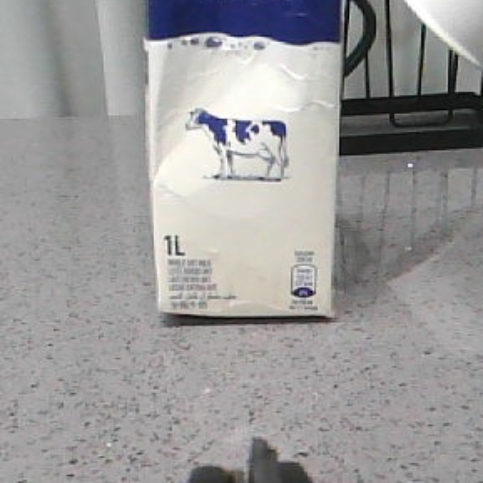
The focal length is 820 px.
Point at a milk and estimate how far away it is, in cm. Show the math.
Location: (243, 47)
Edge pixels: (149, 141), (336, 141)
Apparent size = 336 - 149 = 187 px
True size ≈ 7.1 cm
Depth = focal length · true size / apparent size = 820 · 7.1 / 187 = 31.1 cm
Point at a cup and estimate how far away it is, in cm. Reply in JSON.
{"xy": [477, 7], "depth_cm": 51.9}
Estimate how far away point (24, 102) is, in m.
0.746
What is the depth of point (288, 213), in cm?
32.0
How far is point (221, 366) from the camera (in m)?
0.312
